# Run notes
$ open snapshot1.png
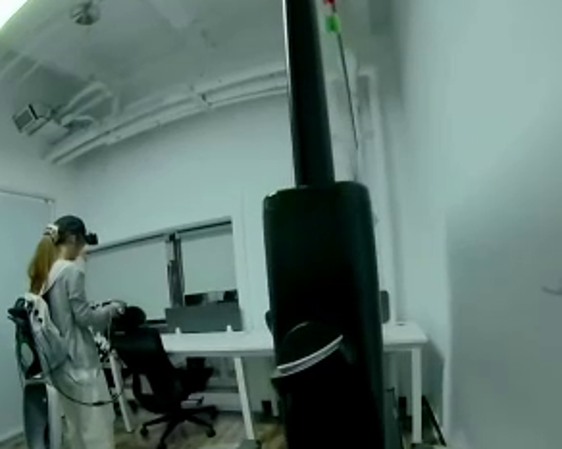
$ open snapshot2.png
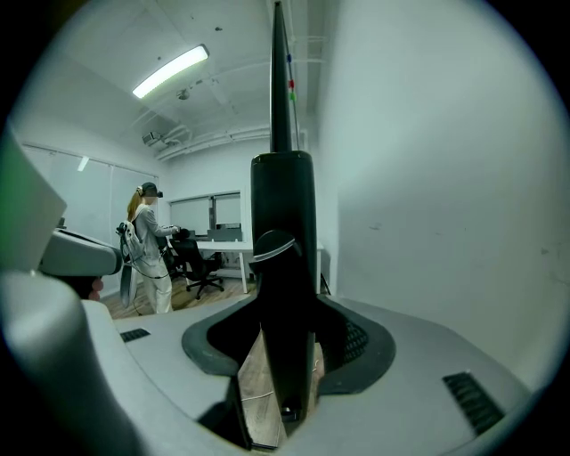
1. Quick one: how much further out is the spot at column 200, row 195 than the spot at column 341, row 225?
1.35 m
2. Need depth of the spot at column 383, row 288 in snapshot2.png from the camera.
0.59 m
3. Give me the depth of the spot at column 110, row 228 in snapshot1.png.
3.20 m
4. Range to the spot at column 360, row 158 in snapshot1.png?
2.50 m
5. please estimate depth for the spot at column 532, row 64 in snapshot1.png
0.51 m
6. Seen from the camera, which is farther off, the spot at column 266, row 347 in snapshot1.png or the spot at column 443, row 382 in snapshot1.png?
The spot at column 266, row 347 in snapshot1.png
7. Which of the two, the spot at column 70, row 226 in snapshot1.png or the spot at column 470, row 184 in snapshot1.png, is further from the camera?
The spot at column 70, row 226 in snapshot1.png
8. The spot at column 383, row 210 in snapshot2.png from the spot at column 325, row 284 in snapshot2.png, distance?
1.82 m
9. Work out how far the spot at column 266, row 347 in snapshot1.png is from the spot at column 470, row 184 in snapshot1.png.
1.48 m
